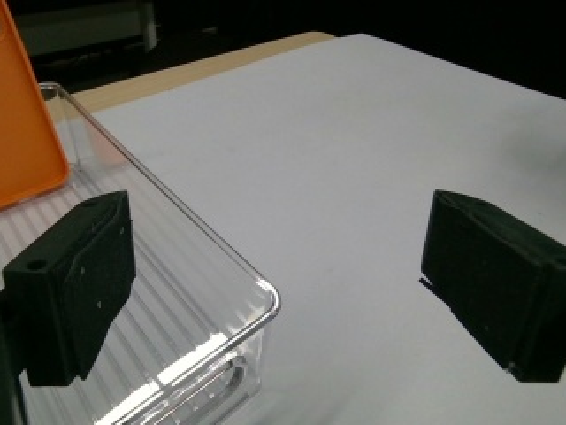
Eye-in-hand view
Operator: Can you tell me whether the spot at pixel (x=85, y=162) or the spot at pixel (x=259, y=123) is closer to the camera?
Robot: the spot at pixel (x=85, y=162)
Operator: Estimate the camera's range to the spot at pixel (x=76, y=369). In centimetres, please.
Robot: approximately 6.8cm
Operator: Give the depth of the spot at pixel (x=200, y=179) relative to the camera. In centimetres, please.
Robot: approximately 32.6cm
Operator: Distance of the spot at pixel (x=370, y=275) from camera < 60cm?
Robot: yes
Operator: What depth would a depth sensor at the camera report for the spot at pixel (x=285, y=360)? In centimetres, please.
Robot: approximately 21.4cm
